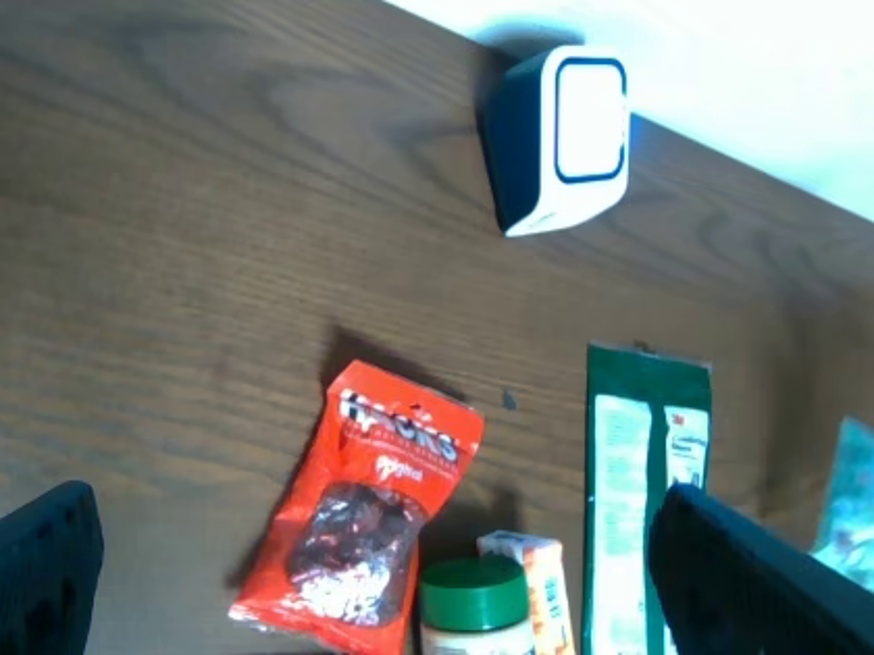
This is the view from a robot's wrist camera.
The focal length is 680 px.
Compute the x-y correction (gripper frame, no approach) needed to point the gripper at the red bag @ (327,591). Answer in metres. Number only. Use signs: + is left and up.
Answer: [0.024, -0.243]
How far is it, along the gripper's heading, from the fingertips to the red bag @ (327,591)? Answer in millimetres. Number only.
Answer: 186
